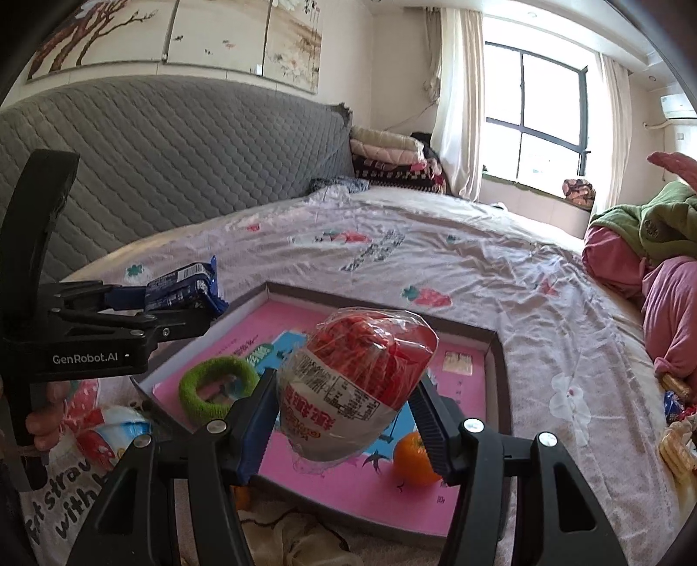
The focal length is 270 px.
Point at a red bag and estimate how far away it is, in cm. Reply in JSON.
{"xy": [362, 370], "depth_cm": 9.2}
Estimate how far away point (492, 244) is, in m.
0.610
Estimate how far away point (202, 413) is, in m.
0.171
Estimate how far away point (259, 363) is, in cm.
25.6
